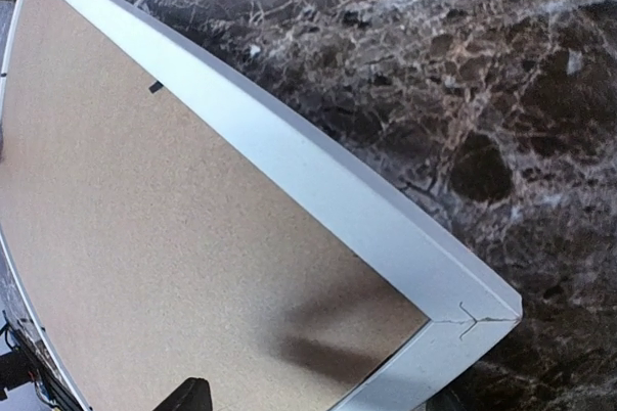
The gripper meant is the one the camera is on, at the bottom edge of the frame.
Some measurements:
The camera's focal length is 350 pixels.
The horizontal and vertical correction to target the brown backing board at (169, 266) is 6.1 centimetres left and 1.3 centimetres up.
